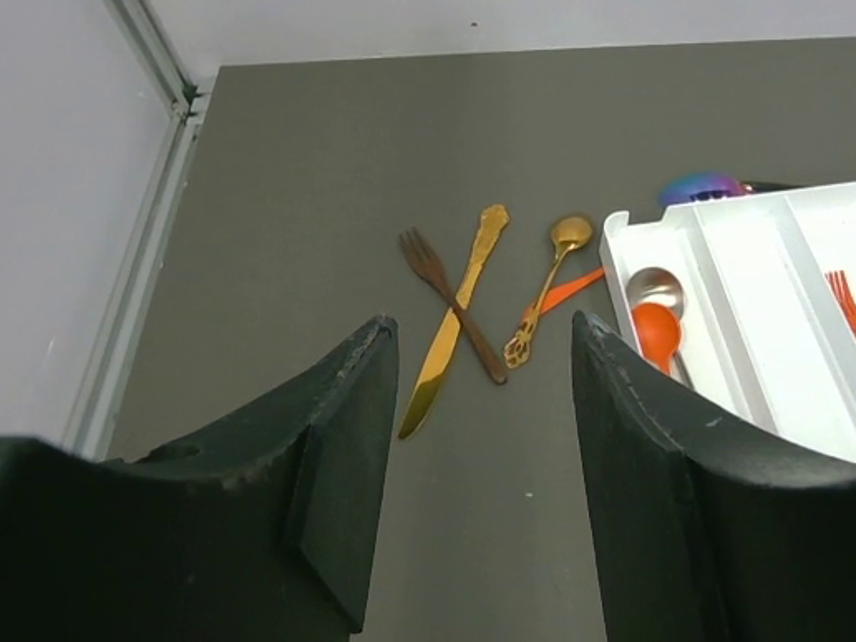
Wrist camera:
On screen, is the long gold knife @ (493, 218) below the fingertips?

no

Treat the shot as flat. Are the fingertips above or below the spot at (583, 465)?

above

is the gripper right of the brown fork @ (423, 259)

yes

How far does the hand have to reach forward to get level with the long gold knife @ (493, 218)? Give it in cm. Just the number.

31.6

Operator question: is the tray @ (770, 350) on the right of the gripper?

yes

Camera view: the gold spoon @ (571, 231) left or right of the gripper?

right

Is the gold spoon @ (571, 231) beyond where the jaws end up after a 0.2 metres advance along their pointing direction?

yes

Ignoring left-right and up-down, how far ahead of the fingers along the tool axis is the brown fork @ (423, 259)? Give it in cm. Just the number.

27.5

